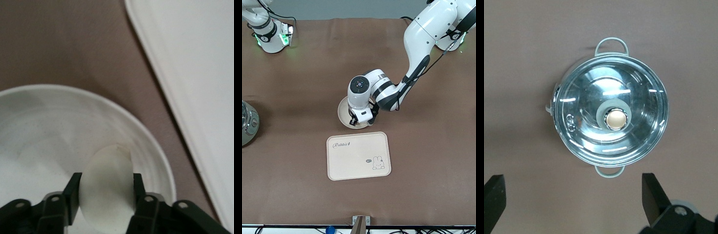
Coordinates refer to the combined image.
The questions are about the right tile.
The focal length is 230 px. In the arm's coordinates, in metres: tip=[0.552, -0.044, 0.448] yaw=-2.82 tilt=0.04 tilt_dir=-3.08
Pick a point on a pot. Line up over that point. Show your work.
Pot: at (609, 110)
Going straight down, the gripper lands at: (577, 96)
Gap right in the image ≈ 0.060 m
Gap up in the image ≈ -0.009 m
Image right, in the arm's axes = (cos(yaw), sin(yaw)) = (cos(-2.82), sin(-2.82)) = (-0.949, -0.316)
Image up, in the arm's axes = (-sin(yaw), cos(yaw)) = (0.316, -0.949)
Move = gap right × image right + gap up × image up = 0.060 × (-0.949, -0.316) + (-0.009) × (0.316, -0.949) = (-0.060, -0.010) m
Goal = tip + move = (0.552, -0.044) + (-0.060, -0.010) = (0.492, -0.054) m
Length of the move = √((-0.060)² + (-0.010)²) = 0.061 m
Lined up to begin with (within 0.02 m)? 0.061 ≥ 0.02, so no
